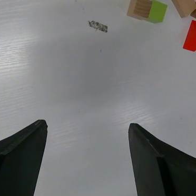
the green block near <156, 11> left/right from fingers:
Right by 9.5 centimetres.
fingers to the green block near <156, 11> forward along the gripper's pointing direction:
21.3 centimetres.
